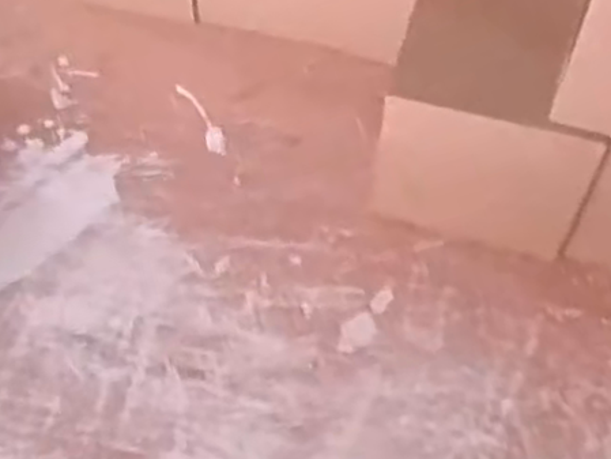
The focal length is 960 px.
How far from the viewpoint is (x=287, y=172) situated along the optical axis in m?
0.61

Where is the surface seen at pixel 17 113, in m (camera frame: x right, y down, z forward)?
(-0.194, -0.077, 0.626)

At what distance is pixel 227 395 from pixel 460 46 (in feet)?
0.73

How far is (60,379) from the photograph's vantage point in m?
0.53

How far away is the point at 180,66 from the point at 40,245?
0.17 m

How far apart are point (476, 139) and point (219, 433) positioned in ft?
0.67

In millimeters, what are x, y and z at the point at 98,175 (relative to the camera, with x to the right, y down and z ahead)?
(-130, -34, 597)

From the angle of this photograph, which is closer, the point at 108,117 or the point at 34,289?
the point at 34,289

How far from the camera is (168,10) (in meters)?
0.66

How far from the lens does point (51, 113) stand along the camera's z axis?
62.6cm

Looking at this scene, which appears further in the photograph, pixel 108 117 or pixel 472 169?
pixel 108 117

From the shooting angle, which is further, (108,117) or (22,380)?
(108,117)

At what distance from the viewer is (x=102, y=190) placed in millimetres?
589

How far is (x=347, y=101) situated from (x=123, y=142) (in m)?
0.15

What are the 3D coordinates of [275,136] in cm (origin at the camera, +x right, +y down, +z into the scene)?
(-1.9, -6.0, 62.1)

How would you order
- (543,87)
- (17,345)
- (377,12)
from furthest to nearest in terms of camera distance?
(377,12)
(17,345)
(543,87)

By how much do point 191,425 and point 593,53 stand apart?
0.27 metres

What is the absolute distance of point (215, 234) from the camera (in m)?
0.58

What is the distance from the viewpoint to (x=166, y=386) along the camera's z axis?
0.53 meters

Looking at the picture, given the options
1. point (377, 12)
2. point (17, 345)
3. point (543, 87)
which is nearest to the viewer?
point (543, 87)

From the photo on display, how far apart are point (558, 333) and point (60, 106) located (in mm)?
340

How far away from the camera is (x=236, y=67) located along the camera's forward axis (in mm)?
649

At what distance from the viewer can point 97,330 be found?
542 mm
